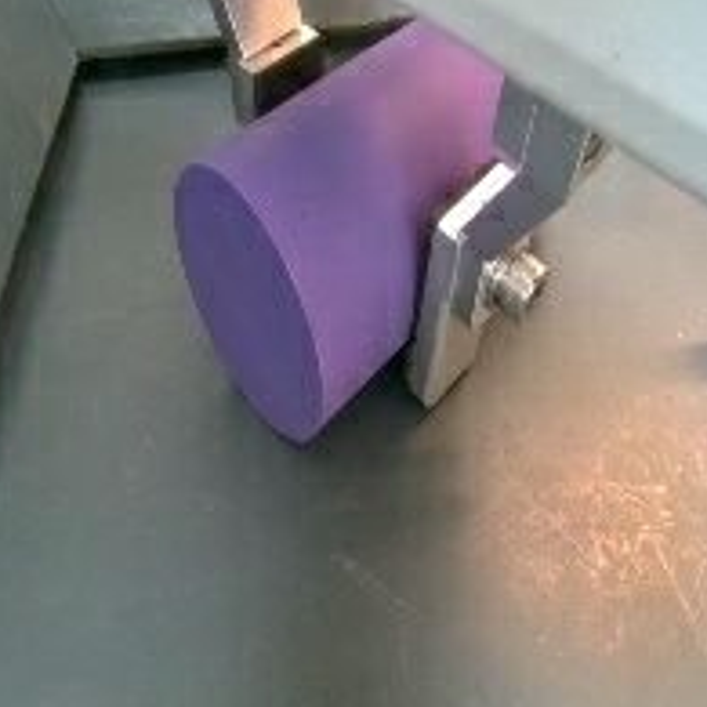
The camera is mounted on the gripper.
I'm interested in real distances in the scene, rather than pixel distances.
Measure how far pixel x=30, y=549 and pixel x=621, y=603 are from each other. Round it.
12 cm

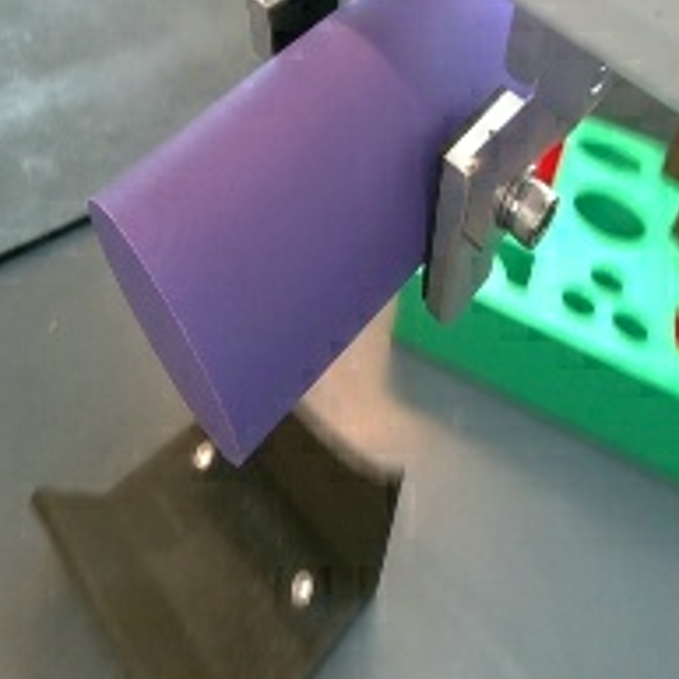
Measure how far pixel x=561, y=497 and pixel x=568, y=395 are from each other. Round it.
5 cm

